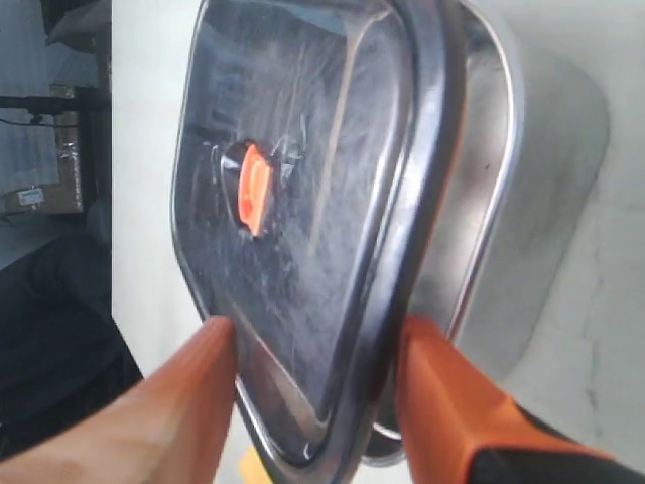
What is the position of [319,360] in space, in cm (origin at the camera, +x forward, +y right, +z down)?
(12.1, 0.0, 3.4)

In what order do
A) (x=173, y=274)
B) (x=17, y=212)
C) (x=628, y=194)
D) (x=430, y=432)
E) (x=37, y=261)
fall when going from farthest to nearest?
(x=17, y=212)
(x=37, y=261)
(x=173, y=274)
(x=628, y=194)
(x=430, y=432)

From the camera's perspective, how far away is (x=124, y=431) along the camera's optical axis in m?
0.070

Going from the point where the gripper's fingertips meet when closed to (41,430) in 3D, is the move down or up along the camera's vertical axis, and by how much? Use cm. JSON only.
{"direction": "down", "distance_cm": 31.3}

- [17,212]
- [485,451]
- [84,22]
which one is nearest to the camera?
[485,451]

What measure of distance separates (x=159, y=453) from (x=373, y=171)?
0.067 m

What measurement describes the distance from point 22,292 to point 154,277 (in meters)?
0.513

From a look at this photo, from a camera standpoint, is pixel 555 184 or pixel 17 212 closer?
pixel 555 184

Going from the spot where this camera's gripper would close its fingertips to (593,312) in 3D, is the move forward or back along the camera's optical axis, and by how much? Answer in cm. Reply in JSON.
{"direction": "forward", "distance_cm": 4.1}

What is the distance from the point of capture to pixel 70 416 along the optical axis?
854mm

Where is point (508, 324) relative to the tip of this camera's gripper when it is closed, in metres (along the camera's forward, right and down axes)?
(0.067, 0.071, 0.007)

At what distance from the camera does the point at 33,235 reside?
184.7 cm

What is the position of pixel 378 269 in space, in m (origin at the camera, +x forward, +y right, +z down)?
(0.106, 0.012, 0.010)

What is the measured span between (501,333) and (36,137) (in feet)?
6.025

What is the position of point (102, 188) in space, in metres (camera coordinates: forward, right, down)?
(1.791, -0.785, -0.118)

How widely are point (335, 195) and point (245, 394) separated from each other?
74 mm

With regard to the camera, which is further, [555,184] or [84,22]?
[84,22]

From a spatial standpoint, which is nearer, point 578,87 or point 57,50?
point 578,87

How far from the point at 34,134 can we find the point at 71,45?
52.9cm

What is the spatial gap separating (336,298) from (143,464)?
0.062 metres

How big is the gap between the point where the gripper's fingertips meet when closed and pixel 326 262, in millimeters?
22

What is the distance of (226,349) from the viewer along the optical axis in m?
0.104

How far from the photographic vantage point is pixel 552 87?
0.170 meters

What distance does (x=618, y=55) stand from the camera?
15.1cm

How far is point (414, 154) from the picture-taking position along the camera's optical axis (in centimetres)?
9.9

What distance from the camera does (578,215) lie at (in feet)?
0.537

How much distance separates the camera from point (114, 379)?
36.04 inches
